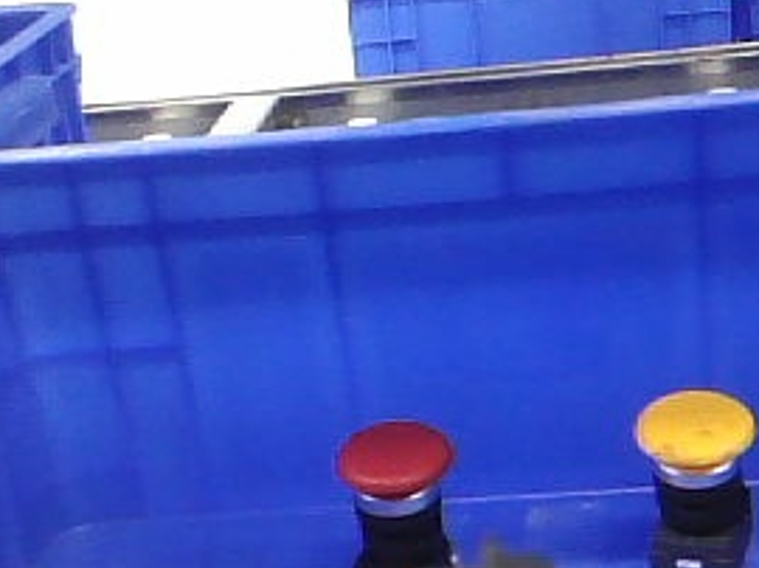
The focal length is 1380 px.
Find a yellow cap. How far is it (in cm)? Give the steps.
Pixel: (692, 431)
Endpoints: (636, 431), (757, 431)
Apparent span = 757 - 636 = 121 px
True span: about 3.9 cm
Distance from the camera = focal length * true span / apparent span = 1380 * 3.9 / 121 = 44.5 cm
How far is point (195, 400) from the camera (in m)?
0.552
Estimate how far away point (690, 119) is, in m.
0.499
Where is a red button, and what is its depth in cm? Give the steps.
Pixel: (397, 459)
Endpoints: (338, 458), (453, 458)
Apparent span = 453 - 338 = 115 px
True span: about 3.9 cm
Distance from the camera = focal length * true span / apparent span = 1380 * 3.9 / 115 = 46.8 cm
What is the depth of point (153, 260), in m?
0.530
